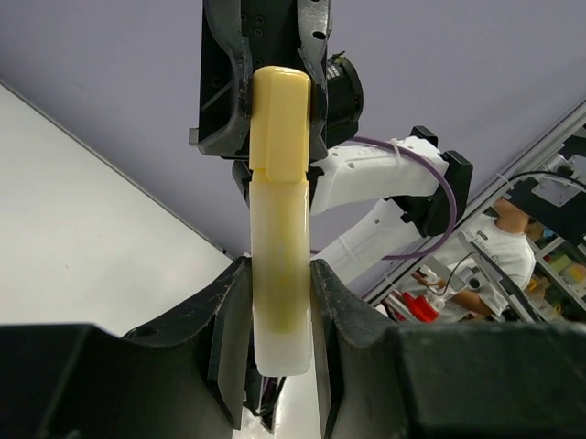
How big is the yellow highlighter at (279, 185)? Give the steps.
Actual size: about 12.0 cm
Edges: (279, 67), (280, 376)
Size in pixels = sqrt((280 - 279)^2 + (376 - 67)^2) = 309 px
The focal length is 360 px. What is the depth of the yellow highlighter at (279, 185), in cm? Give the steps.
Distance from the camera = focal length * actual size / size in pixels = 360 * 12.0 / 309 = 14.0 cm
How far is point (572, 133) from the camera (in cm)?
71.7
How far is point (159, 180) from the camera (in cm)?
78.1
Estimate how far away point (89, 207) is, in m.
0.57
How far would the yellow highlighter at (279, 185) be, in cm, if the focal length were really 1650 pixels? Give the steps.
Distance from the camera = focal length * actual size / size in pixels = 1650 * 12.0 / 309 = 64.1 cm
